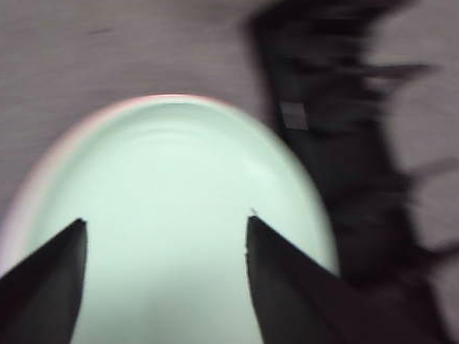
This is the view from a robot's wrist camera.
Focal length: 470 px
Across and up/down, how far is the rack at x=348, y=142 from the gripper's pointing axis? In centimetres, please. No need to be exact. To center the rack at x=348, y=142 on the tool axis, the gripper moves 15cm right and 9cm down.
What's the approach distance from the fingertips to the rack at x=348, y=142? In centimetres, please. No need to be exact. Close to 25cm.
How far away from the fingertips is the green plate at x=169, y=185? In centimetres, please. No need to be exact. The fingertips are 17cm from the green plate at x=169, y=185.
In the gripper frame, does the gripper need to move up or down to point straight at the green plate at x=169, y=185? In the gripper's own frame, pointing straight at the green plate at x=169, y=185 requires the gripper to move down.
